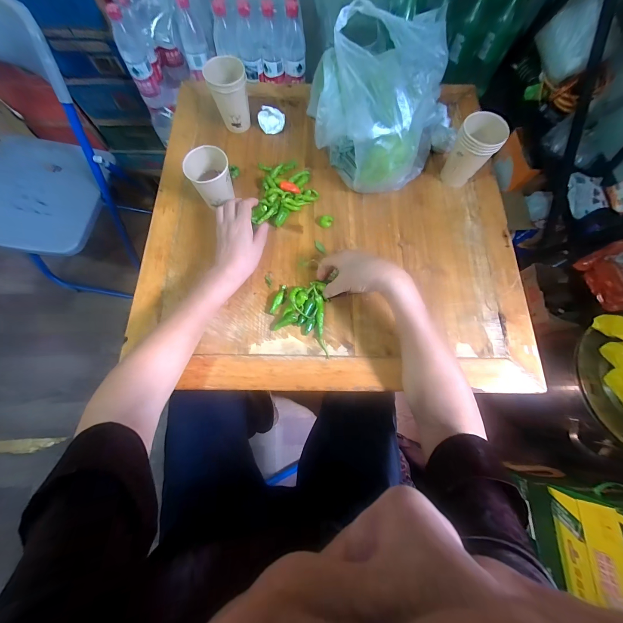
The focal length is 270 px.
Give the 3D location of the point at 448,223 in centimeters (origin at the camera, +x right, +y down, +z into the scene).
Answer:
(26.2, -16.8, 51.0)

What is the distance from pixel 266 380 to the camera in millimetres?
412

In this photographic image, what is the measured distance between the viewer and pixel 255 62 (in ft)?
2.507

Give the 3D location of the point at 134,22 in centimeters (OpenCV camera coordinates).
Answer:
(-46.7, -76.5, 70.3)

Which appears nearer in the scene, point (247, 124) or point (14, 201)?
point (247, 124)

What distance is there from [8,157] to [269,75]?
82.3cm

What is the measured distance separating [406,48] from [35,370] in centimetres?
158.6

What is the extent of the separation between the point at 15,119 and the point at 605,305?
2.027 m

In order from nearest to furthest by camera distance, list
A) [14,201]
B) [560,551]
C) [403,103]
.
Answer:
[403,103]
[560,551]
[14,201]

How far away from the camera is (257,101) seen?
58.7cm

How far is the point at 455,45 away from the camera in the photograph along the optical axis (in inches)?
34.34

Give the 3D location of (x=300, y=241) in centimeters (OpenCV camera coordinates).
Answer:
(-2.1, -12.9, 49.1)

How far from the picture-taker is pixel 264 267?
471 millimetres

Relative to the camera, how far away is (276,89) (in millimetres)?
604

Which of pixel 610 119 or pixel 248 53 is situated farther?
pixel 610 119

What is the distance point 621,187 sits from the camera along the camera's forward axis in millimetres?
806

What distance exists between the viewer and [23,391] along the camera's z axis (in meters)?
1.085

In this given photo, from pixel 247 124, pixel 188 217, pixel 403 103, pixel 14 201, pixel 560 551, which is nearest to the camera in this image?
pixel 403 103

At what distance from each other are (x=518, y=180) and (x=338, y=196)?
2.923ft

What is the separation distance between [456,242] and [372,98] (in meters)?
0.282

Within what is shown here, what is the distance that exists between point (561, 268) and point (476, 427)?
3.093 feet

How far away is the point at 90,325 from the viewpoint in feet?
3.818

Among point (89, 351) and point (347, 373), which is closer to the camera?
point (347, 373)
